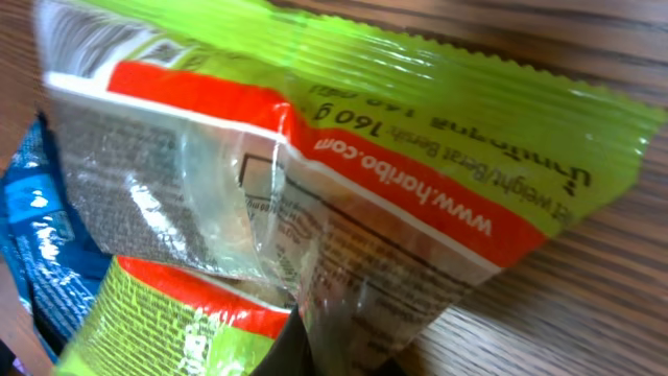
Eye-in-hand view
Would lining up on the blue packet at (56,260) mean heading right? No
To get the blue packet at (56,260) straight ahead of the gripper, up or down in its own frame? Down
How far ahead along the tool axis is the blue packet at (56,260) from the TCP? 59 millimetres
